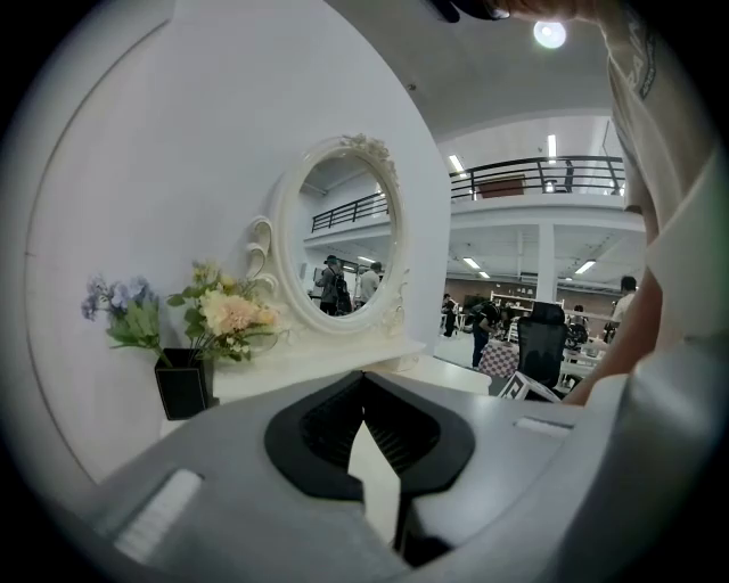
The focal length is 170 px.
Estimate how far from the lens the table at pixel 297,362 is. No need to be exact. Not visible? Then just say "none".
Around 0.41 m

